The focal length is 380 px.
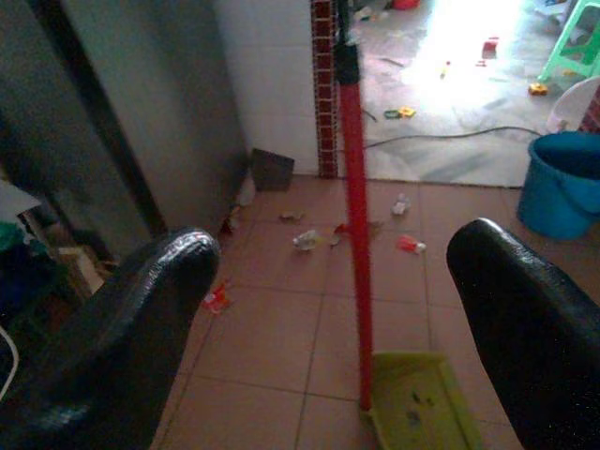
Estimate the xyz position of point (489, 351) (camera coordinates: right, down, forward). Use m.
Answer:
(0.041, 0.028, 0.083)

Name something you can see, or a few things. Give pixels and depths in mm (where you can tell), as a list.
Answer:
- red handle (352,225): 403 mm
- tiled floor (273,337)

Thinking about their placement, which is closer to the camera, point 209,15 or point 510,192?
point 209,15

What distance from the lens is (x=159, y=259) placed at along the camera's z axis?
0.078m

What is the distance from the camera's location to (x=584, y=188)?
1009 millimetres

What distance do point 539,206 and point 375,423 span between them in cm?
83.1

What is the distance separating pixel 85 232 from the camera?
0.952 m

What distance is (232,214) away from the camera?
1326 millimetres

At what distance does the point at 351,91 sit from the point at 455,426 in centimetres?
78.0

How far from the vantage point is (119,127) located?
2.400ft

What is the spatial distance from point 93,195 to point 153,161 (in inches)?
6.40

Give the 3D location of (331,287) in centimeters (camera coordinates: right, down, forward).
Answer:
(8.0, 18.2, 108.2)

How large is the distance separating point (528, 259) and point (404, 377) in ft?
2.914

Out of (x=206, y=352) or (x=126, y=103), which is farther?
(x=206, y=352)

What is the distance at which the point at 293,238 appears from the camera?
1.241 m

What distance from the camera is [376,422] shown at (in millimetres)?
718

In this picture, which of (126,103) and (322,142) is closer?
(126,103)

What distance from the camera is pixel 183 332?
0.087 m
